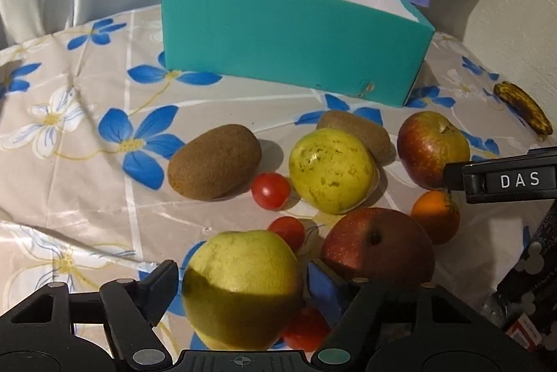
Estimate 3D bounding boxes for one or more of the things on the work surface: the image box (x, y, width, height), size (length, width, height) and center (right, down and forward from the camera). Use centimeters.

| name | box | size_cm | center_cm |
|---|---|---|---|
| brown kiwi | [167, 124, 95, 76] | [6.4, 3.8, 3.7] | [-4.3, -1.0, 21.6] |
| red cherry tomato | [251, 173, 40, 38] | [2.4, 2.2, 2.1] | [-0.6, 0.7, 22.1] |

